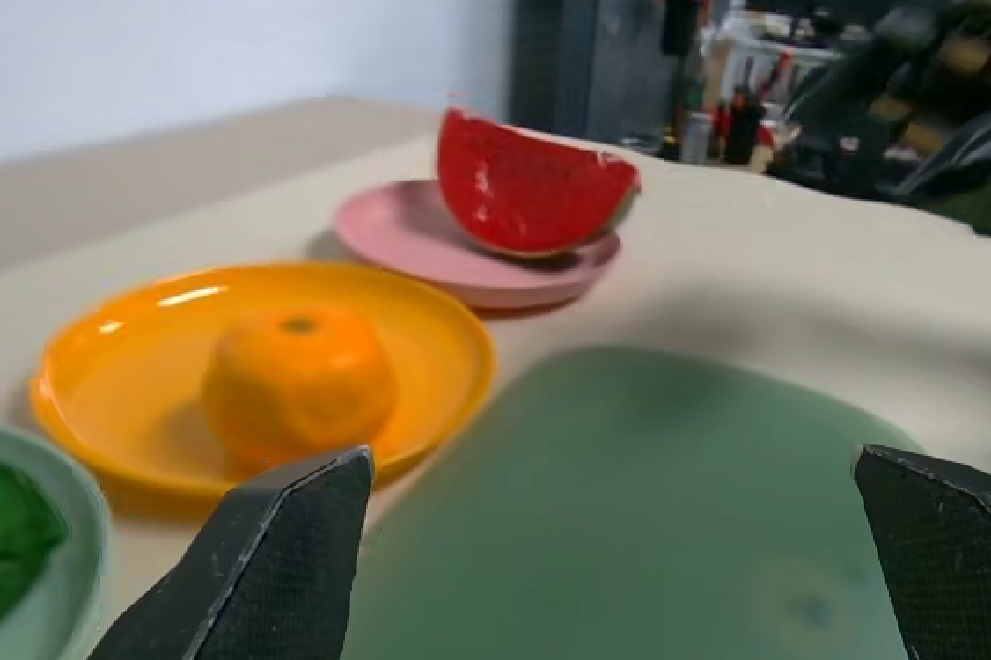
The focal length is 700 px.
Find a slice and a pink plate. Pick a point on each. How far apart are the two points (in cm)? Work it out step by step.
Slice: pixel (528, 196), depth ≈ 46.4 cm
Pink plate: pixel (396, 226), depth ≈ 49.3 cm
Offset in the image plane ≈ 9.6 cm
Depth offset = 49.3 − 46.4 = 2.9 cm
Straight-line distance = √(offset in the image plane² + depth offset²) = √(9.6² + 2.9²) = 10.0 cm
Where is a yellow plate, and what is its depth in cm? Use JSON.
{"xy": [115, 388], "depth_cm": 29.6}
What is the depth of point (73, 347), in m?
0.300
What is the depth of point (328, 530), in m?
0.084
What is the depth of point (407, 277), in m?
0.399
